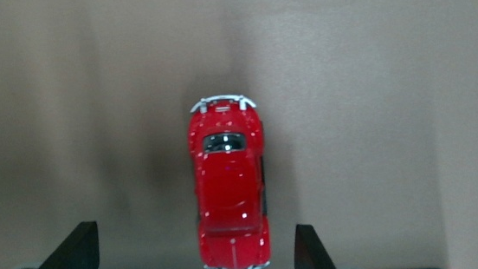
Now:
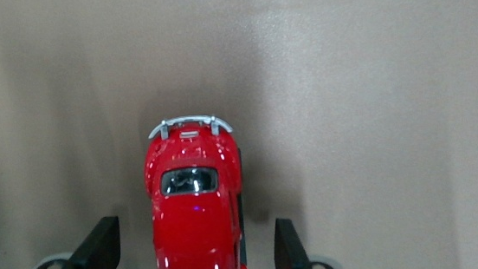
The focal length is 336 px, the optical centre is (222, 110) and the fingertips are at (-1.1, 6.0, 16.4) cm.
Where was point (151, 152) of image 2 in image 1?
[193, 122]
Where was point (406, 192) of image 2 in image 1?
[398, 158]
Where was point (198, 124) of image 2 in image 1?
[229, 101]
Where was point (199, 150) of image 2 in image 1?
[231, 121]
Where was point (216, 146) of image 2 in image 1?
[243, 118]
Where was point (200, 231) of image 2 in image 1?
[231, 182]
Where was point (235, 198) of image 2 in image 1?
[259, 156]
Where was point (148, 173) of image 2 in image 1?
[191, 137]
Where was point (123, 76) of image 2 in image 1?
[169, 64]
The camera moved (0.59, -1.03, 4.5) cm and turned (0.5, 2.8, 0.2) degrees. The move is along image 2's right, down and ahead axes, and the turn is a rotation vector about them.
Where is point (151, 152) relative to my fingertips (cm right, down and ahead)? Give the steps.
In image 1: (193, 122)
Lens distortion: small
With the camera's turn undone = (193, 122) rotated by (-0.5, -2.8, -0.2) degrees = (176, 125)
Shift in y = 125 - 152 = -27 px
Pixels from centre = 125 - 110 = 15 px
Depth = (focal length * move down - pixels from centre * move ahead) / shift = (336 * (-1.03) - 15 * 4.5) / (-27) = (-346.08 - 67.5) / (-27) = -413.58 / (-27) = 15.3 cm
Right of the camera = (x - centre x) * depth / focal length = (151 - 222) * 15.3 / 336 = -3.2 cm
Down from the camera = (y - centre y) * depth / focal length = (152 - 110) * 15.3 / 336 = 1.9 cm
From the fingertips = (right, down, depth) - fingertips = (-3.2, 1.9, 15.3) - (-1.1, 6.0, 16.4) = (-2.1, -4.1, -1.1) cm
Would closing now pinch that exact spot? no
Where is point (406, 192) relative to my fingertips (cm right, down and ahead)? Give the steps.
In image 1: (398, 158)
Lens distortion: small
With the camera's turn undone = (398, 158) rotated by (-0.5, -2.8, -0.2) degrees = (378, 159)
Shift in y = 159 - 192 = -33 px
Pixels from centre = 159 - 110 = 49 px
Depth = (focal length * move down - pixels from centre * move ahead) / shift = (336 * (-1.03) - 49 * 4.5) / (-33) = (-346.08 - 220.5) / (-33) = -566.58 / (-33) = 17.2 cm
Right of the camera = (x - centre x) * depth / focal length = (406 - 222) * 17.2 / 336 = 9.4 cm
Down from the camera = (y - centre y) * depth / focal length = (192 - 110) * 17.2 / 336 = 4.2 cm
From the fingertips = (right, down, depth) - fingertips = (9.4, 4.2, 17.2) - (-1.1, 6.0, 16.4) = (10.5, -1.8, 0.8) cm
Would closing now pinch that exact spot? no
